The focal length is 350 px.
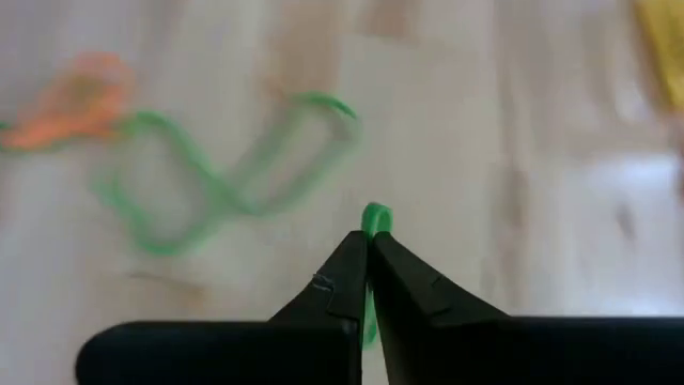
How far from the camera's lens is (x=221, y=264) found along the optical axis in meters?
0.15

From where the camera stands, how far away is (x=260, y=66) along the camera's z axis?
0.18 metres

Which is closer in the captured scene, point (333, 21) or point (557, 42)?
point (333, 21)

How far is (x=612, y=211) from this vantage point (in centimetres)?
19.1

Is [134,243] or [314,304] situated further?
[134,243]

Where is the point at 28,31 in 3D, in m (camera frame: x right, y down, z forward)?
(-0.151, -0.076, 0.166)

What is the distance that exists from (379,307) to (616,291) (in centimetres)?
16.3

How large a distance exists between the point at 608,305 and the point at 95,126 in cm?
26.8

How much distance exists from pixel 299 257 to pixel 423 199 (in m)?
0.07

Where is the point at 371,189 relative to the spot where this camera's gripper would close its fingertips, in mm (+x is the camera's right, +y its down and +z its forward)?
(5, -18, 64)

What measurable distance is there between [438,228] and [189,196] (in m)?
0.12

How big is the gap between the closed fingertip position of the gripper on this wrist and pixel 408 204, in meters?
0.07

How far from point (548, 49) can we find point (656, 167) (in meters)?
0.09

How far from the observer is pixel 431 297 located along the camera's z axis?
2.58 inches

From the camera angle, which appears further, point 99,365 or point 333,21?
point 333,21

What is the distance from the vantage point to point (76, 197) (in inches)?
5.99

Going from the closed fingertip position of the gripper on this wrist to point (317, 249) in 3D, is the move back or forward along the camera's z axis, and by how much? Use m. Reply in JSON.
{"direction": "forward", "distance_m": 0.053}

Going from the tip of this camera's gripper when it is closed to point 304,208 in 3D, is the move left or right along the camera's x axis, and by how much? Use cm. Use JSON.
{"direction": "left", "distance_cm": 2.8}

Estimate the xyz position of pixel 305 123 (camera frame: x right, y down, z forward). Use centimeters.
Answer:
(-1.8, -3.3, 17.6)

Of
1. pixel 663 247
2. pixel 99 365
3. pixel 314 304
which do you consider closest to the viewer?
pixel 99 365

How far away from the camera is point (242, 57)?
0.18 meters

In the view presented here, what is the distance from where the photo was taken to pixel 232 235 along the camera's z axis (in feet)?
0.52

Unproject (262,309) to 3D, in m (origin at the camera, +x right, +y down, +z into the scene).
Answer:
(-0.034, 0.053, 0.153)

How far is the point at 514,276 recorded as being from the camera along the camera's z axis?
17.4 cm

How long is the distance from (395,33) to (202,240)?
0.496 ft

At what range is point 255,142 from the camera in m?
0.17

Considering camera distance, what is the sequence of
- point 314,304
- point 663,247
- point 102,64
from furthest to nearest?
point 663,247 > point 102,64 > point 314,304
